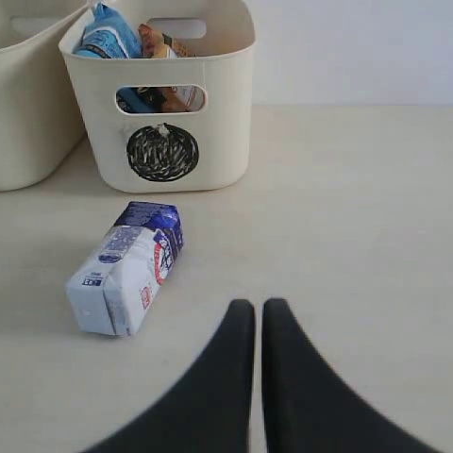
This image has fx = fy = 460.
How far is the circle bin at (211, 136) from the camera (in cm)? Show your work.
Physical span ~ 15.8 cm
Edge pixels: (76, 96), (251, 96)
Span in pixels = 251 - 76 = 175 px
Depth = focal length * physical span / span in pixels = 460 * 15.8 / 175 = 41.5 cm
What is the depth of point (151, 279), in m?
0.344
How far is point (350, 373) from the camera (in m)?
0.309
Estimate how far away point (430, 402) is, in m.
0.293
